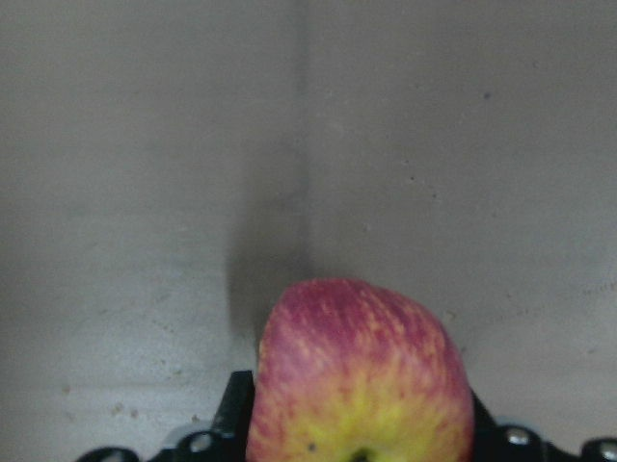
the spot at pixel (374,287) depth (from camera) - 14.2 centimetres
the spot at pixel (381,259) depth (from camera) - 15.5 centimetres
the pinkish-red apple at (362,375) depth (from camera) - 10.6 centimetres
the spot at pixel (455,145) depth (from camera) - 15.1 centimetres
